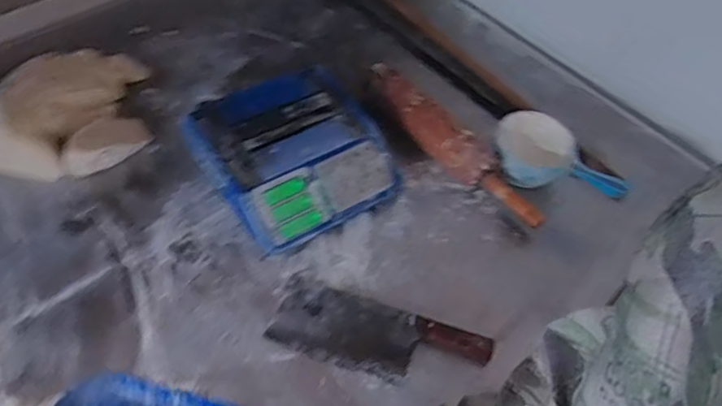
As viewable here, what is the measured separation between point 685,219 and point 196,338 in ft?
2.202

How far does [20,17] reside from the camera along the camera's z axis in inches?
37.61

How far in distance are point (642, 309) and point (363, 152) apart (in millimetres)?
641

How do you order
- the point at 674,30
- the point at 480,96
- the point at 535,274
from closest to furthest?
1. the point at 674,30
2. the point at 535,274
3. the point at 480,96

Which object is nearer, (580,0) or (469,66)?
(580,0)

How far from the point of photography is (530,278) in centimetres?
90.5

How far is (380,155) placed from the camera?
0.927 meters

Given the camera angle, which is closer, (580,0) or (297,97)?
(580,0)

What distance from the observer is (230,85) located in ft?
3.621

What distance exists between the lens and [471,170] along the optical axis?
96.6 centimetres

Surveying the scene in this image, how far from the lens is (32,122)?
886mm

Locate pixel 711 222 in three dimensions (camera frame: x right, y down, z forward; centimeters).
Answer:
(16.8, 1.0, 28.2)

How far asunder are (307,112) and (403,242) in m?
0.259

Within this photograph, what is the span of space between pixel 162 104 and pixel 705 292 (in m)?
0.940

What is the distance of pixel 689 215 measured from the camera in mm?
299

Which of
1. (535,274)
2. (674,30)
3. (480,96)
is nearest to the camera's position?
(674,30)

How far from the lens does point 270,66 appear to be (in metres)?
1.111

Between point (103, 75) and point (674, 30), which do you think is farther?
point (103, 75)

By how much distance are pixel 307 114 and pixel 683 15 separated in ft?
1.784

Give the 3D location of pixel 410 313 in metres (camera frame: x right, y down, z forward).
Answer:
(0.071, 0.159, 0.849)

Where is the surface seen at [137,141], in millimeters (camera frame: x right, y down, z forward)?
(-369, -101, 967)

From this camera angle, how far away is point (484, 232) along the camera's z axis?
0.951 metres

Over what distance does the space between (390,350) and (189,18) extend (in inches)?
29.55
